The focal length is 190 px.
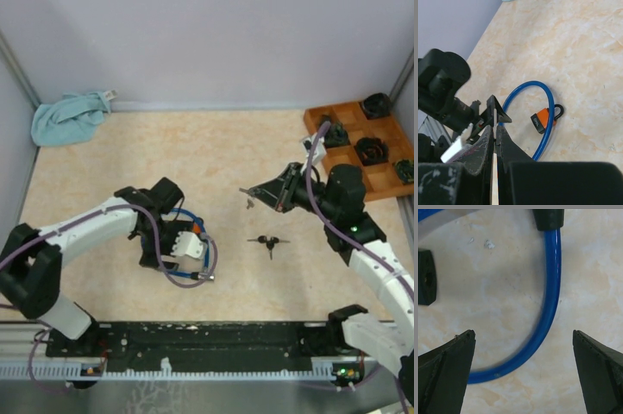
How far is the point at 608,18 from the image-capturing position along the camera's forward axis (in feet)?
1.41

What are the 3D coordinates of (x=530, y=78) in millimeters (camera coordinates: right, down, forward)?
(26, -64, 507)

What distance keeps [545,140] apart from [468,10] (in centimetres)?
64.7

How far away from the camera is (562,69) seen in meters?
0.45

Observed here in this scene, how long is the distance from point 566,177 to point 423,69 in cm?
26.9

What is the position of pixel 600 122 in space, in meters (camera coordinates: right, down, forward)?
(0.147, 0.037, 0.355)

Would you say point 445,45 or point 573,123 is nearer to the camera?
point 573,123

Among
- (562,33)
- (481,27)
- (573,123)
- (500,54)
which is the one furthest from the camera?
(481,27)

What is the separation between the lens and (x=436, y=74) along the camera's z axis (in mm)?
260

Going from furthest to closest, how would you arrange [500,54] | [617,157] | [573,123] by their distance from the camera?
[500,54] → [573,123] → [617,157]

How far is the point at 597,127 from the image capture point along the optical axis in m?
0.35

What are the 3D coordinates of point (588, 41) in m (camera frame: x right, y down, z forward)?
(0.154, -0.139, 0.439)

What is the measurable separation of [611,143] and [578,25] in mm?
300

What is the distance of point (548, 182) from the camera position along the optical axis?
0.03m

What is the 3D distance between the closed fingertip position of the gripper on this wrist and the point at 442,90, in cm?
16.9

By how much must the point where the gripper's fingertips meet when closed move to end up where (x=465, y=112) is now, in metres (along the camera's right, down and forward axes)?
(-0.083, -0.004, 0.186)

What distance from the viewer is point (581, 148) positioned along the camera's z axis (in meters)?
0.36

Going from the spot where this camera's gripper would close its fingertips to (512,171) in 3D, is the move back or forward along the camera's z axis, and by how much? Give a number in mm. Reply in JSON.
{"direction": "back", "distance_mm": 109}

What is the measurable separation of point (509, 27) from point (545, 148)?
0.47 metres

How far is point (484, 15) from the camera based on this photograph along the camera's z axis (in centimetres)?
79.8

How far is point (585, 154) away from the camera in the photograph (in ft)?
1.14

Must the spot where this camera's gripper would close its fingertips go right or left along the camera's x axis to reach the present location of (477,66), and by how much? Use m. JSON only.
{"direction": "left", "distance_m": 0.149}

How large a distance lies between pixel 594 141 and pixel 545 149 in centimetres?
10.1

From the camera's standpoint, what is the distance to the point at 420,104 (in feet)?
0.95

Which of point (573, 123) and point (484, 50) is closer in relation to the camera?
point (573, 123)

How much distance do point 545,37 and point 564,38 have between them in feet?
0.21

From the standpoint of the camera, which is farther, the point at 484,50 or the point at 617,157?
the point at 484,50
